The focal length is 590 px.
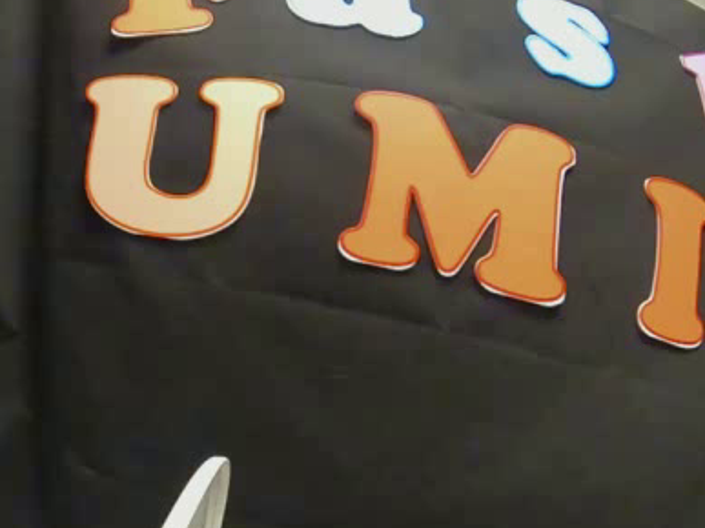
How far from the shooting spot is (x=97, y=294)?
3.350 ft

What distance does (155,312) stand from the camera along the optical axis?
998mm

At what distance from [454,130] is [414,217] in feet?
0.65

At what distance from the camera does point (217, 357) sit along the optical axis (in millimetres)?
976

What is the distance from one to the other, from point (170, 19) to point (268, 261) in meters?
0.60

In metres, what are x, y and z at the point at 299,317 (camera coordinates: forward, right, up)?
(0.978, -0.089, -0.102)

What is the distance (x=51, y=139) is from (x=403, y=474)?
981mm

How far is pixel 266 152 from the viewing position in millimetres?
1016

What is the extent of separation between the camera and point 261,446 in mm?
950

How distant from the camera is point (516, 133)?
99.6 cm

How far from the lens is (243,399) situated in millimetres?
963

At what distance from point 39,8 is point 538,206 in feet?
3.67

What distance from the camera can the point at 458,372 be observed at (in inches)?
37.58

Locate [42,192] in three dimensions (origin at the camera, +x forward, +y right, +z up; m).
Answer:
(1.066, -0.606, 0.187)

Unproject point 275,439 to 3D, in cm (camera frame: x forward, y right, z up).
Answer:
(94.9, -12.0, -33.7)

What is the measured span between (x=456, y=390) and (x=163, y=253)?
0.58 m

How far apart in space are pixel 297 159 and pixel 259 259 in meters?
0.21

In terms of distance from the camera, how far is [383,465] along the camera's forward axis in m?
0.94
